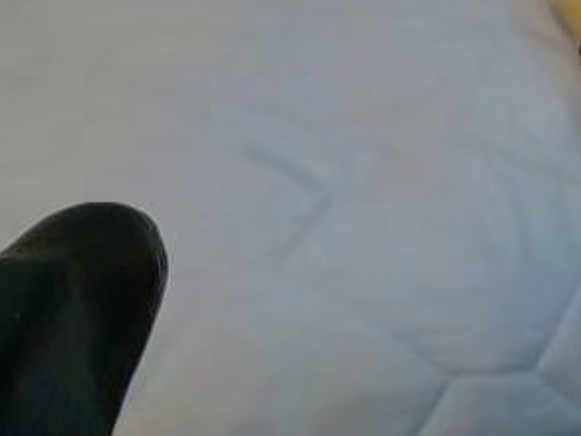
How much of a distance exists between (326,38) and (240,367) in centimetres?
21.1

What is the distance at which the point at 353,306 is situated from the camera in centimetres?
34.9

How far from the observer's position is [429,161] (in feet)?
1.261

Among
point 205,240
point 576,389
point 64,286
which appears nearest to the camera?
point 64,286

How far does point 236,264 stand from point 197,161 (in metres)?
0.073

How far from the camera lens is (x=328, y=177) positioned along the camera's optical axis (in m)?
0.392

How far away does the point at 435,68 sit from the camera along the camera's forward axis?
42.6 centimetres

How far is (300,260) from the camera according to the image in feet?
1.197

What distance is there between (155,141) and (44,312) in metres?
0.369

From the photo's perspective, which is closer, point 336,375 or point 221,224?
point 336,375

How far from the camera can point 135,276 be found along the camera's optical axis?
95 mm

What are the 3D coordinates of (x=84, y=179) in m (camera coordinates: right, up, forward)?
(-0.106, 0.020, 0.427)

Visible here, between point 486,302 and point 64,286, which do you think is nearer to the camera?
point 64,286

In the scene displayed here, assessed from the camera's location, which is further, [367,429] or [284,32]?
[284,32]

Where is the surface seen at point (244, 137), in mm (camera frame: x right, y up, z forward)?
(-23, 42, 423)

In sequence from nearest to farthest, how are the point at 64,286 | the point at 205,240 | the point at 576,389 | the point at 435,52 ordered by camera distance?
the point at 64,286 → the point at 576,389 → the point at 205,240 → the point at 435,52

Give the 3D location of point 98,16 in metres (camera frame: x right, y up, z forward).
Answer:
(-0.127, 0.134, 0.539)

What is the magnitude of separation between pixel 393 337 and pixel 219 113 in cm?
16.7

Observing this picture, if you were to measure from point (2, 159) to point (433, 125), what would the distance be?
23.5 centimetres

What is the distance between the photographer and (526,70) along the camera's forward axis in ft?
1.339

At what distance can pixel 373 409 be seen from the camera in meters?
0.334

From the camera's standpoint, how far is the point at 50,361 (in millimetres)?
73

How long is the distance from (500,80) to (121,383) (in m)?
0.350
